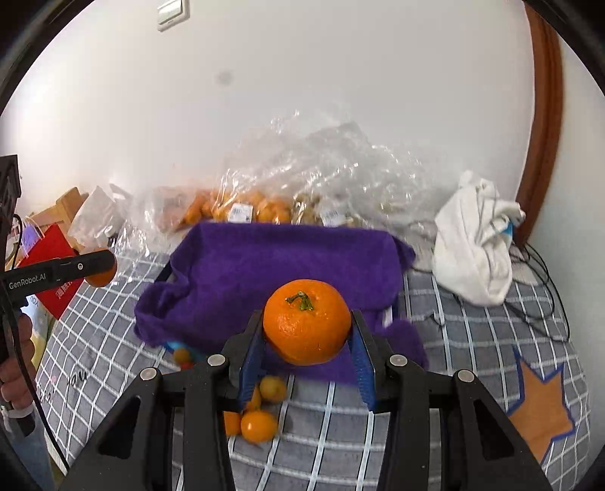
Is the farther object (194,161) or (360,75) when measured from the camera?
(194,161)

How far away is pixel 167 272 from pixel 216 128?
12.75 inches

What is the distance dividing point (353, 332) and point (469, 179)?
0.460 meters

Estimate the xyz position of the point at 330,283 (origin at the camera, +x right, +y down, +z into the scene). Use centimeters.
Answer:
(3.1, 3.5, 31.0)

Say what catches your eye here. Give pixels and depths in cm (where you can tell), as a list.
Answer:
- red paper bag [51,247]
- crumpled white cloth [477,238]: 24.9 cm

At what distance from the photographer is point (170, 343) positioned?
0.814ft

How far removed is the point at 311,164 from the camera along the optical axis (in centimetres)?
41.6

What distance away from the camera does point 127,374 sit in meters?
0.206

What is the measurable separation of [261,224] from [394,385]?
333mm

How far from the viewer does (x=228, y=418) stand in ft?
0.550

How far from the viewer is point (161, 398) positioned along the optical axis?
0.179 feet

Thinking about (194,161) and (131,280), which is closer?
(131,280)

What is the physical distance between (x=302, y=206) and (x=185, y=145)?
1.104 feet

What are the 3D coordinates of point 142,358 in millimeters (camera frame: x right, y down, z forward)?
(-218, 134, 228)

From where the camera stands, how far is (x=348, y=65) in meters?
0.310

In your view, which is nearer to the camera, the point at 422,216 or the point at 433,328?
the point at 433,328

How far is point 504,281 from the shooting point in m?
0.239

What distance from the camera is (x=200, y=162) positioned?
18.80 inches
